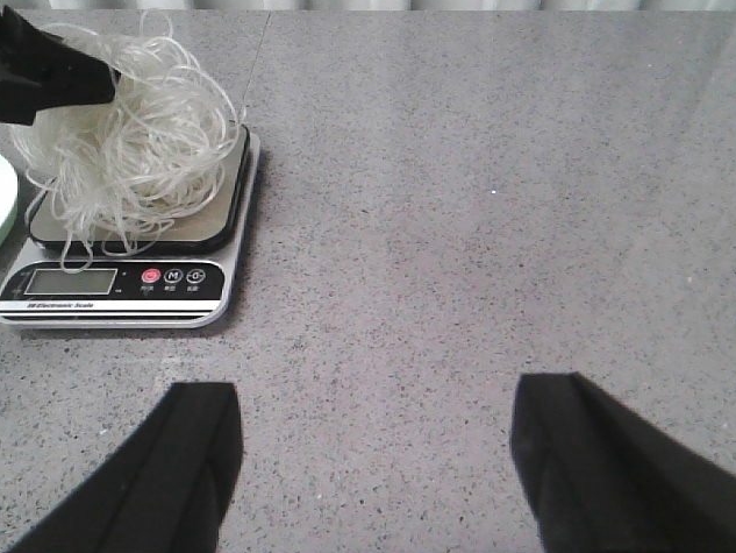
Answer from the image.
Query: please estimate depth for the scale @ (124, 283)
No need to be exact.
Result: 15 inches
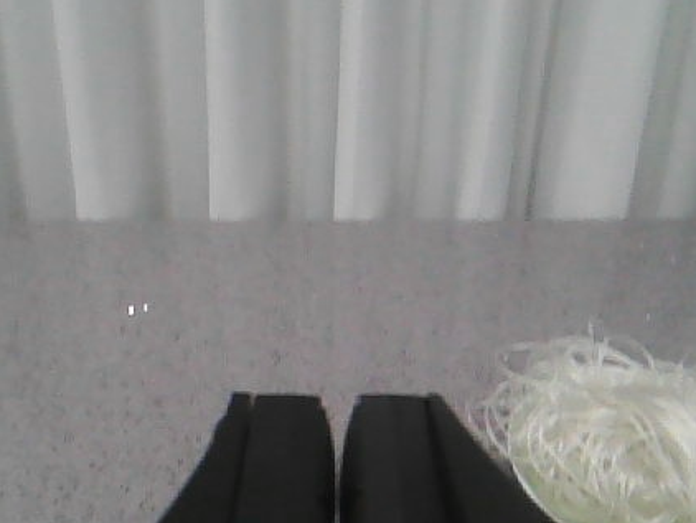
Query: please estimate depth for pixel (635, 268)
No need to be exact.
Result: 29 inches
